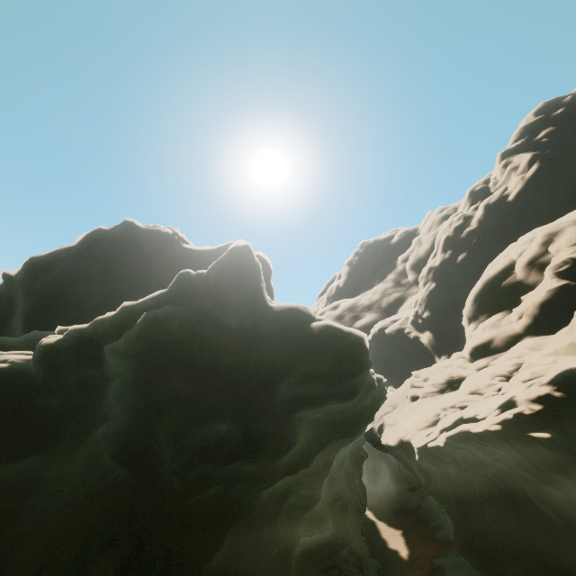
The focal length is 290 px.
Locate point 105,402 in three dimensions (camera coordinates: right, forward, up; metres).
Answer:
(-7.21, 11.40, -4.54)

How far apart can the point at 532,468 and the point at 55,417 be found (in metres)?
20.7

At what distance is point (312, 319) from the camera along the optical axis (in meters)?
9.95

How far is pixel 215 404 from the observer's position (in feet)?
29.0

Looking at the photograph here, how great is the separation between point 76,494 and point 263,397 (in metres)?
6.81

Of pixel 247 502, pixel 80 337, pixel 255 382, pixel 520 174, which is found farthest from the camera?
pixel 520 174

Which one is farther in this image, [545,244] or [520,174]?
[520,174]

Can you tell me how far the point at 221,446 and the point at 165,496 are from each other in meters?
2.68

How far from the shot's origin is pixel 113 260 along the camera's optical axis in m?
39.2

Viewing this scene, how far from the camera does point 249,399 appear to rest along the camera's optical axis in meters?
8.60

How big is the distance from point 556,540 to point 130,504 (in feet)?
66.2

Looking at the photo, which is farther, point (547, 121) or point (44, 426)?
point (547, 121)

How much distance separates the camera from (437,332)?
47500 millimetres

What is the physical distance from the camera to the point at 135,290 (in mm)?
39625

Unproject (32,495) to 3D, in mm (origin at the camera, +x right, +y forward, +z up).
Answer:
(-8589, 9695, -6984)

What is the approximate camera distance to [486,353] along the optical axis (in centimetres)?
2611

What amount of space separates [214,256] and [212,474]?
4006 centimetres

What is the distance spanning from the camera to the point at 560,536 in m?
14.4

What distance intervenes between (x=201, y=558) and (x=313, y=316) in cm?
757

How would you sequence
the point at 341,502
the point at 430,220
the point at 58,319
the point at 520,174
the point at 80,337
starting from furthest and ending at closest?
the point at 430,220 → the point at 520,174 → the point at 58,319 → the point at 341,502 → the point at 80,337

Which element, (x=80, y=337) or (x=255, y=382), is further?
(x=80, y=337)

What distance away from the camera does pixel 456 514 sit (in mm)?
18062

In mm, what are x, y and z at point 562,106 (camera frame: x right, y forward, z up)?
(40007, 41906, 26388)
